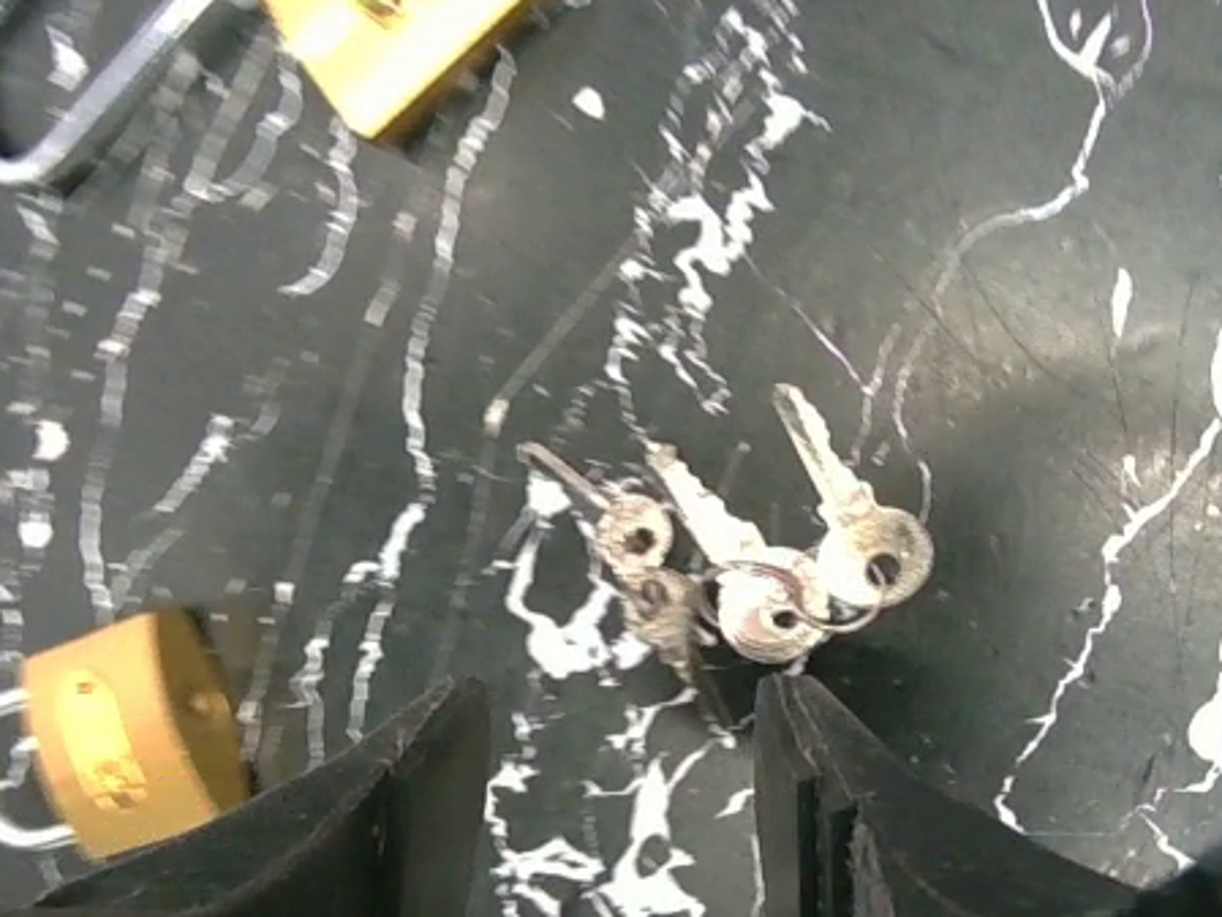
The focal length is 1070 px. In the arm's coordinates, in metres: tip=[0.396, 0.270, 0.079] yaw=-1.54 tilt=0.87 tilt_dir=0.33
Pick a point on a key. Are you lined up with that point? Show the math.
Key: pixel (877, 551)
Where the gripper would land if it went straight down: (720, 646)
Offset right in the image ~ 0.029 m
Offset up in the image ~ 0.019 m
Image right, in the arm's axes = (cos(yaw), sin(yaw)) = (cos(-1.54), sin(-1.54)) = (0.031, -1.000)
Image up, in the arm's axes = (-sin(yaw), cos(yaw)) = (1.000, 0.031)
Move = offset right * image right + offset up * image up = 0.029 * (0.031, -1.000) + 0.019 * (1.000, 0.031) = (0.020, -0.028) m
Target = tip + move = (0.396, 0.270) + (0.020, -0.028) = (0.416, 0.242) m
Distance to move = sqrt(0.020**2 + (-0.028)**2) = 0.034 m
Lined up (within 0.02 m)? 0.034 >= 0.02, so no
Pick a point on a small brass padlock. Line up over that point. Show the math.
Small brass padlock: pixel (134, 725)
Where the gripper would land if it went straight down: (720, 646)
Offset right in the image ~ -0.123 m
Offset up in the image ~ -0.019 m
Image right, in the arm's axes = (cos(yaw), sin(yaw)) = (cos(-1.54), sin(-1.54)) = (0.031, -1.000)
Image up, in the arm's axes = (-sin(yaw), cos(yaw)) = (1.000, 0.031)
Move = offset right * image right + offset up * image up = -0.123 * (0.031, -1.000) + (-0.019) * (1.000, 0.031) = (-0.023, 0.122) m
Target = tip + move = (0.396, 0.270) + (-0.023, 0.122) = (0.373, 0.392) m
Distance to move = sqrt((-0.023)**2 + 0.122**2) = 0.124 m
Lined up to begin with (within 0.02 m)? 0.124 >= 0.02, so no
